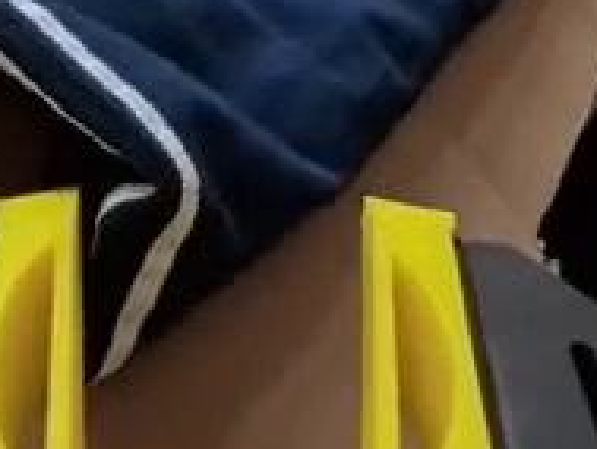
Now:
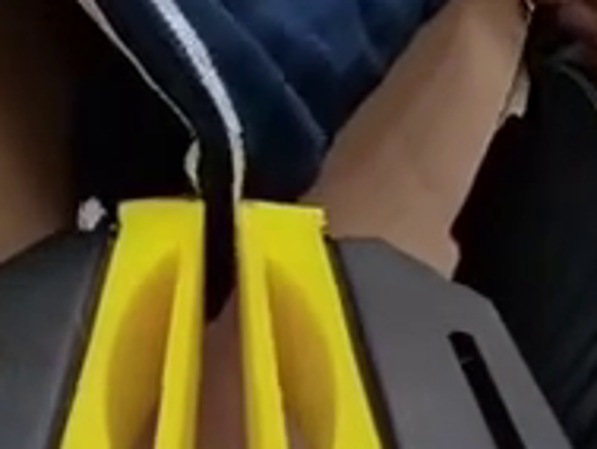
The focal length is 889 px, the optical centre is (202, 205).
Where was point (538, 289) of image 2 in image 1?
out of view
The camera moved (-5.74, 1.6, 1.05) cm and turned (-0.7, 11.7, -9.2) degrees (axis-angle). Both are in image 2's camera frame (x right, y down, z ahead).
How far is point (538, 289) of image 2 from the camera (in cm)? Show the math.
Match in image 1: out of view, so can't triangulate
Depth by eye: about 75.0 cm
